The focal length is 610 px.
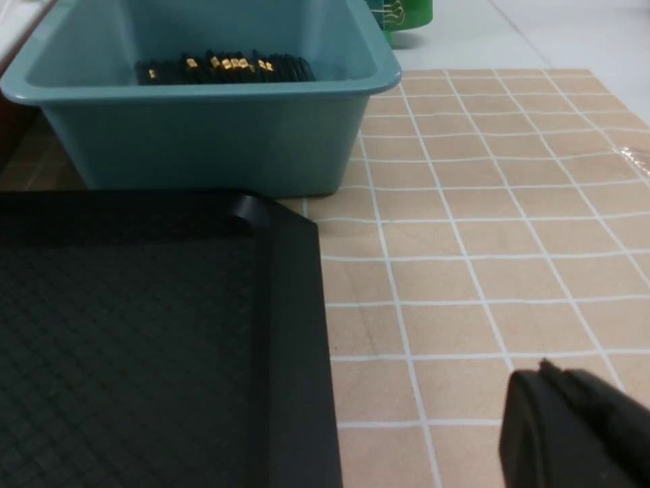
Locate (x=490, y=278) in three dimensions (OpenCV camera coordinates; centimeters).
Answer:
(10.1, 2.1, 37.3)

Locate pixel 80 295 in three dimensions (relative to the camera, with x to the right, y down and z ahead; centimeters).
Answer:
(-13.7, 2.9, 34.5)

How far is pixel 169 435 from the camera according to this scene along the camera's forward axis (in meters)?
0.274

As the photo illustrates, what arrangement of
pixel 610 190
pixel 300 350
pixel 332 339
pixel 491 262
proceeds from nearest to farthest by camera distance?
pixel 300 350, pixel 332 339, pixel 491 262, pixel 610 190

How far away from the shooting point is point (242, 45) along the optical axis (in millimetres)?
614

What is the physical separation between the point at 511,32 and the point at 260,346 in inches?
22.89

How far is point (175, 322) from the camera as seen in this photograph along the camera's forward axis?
0.331 meters

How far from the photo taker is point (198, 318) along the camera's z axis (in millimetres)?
334

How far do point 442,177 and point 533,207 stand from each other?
0.070 m

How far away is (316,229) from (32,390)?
16.6 centimetres

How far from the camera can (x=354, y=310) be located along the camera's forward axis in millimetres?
347

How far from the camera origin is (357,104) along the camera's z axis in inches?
14.92

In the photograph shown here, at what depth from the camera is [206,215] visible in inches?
16.07

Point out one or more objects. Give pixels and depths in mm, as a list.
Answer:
- brown table [523,237]: 408 mm

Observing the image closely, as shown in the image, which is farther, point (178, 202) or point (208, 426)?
point (178, 202)

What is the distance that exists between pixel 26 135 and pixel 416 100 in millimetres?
338

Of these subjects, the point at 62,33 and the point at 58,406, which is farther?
the point at 62,33

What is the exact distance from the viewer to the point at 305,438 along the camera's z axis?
240 mm
